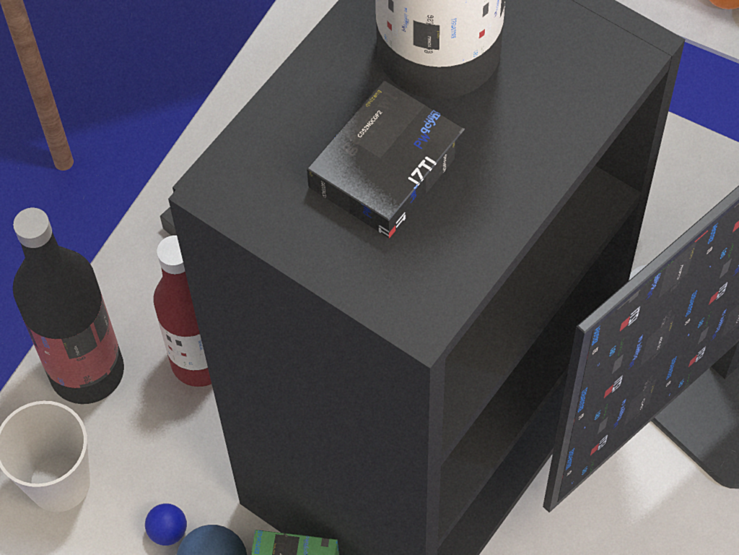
Relative to the camera, is the cup seen at x=46, y=454 nearer than the box seen at x=386, y=158?
Answer: No
The cup seen at x=46, y=454 from the box seen at x=386, y=158, distance?
Answer: 0.69 m
If you stretched a string from the spot at x=703, y=439 straight to the bottle seen at x=65, y=314, how long would it be?
Answer: 0.62 m
hey which is further back, the spot at x=491, y=8 or the spot at x=99, y=527
Answer: The spot at x=99, y=527
Along the viewing direction, how far away is the ball seen at x=165, y=524?
Answer: 1.71 m
Work out which of the spot at x=90, y=300 and the spot at x=313, y=311 is closer to the camera.
Answer: The spot at x=313, y=311
